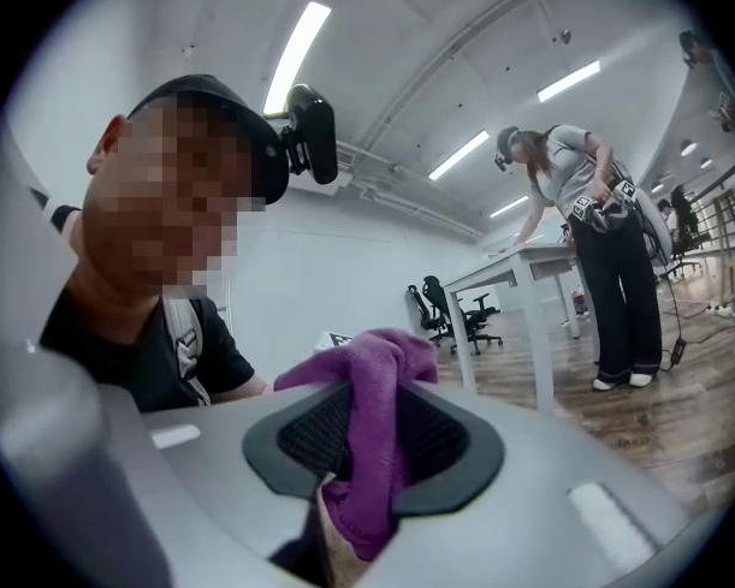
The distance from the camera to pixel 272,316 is 2.01 m.
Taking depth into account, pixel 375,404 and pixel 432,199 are 4.92 m apart.
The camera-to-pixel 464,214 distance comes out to 4.69 m.
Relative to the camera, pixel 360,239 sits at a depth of 2.98 m.
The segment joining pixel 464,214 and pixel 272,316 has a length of 5.45 m.
